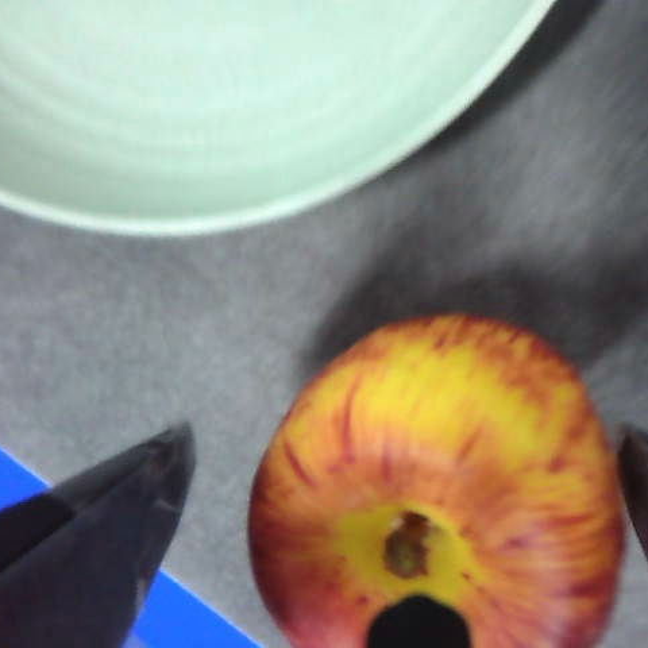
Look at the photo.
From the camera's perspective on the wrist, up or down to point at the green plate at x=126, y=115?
up

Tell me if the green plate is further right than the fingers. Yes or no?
no

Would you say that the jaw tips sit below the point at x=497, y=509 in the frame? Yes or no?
no

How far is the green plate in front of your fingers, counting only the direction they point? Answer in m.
0.043 m

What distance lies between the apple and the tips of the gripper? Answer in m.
0.038 m

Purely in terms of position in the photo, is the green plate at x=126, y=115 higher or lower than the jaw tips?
higher

